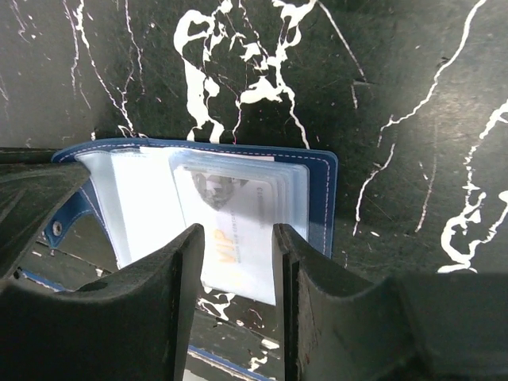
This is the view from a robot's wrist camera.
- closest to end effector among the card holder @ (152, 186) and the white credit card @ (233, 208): The white credit card.
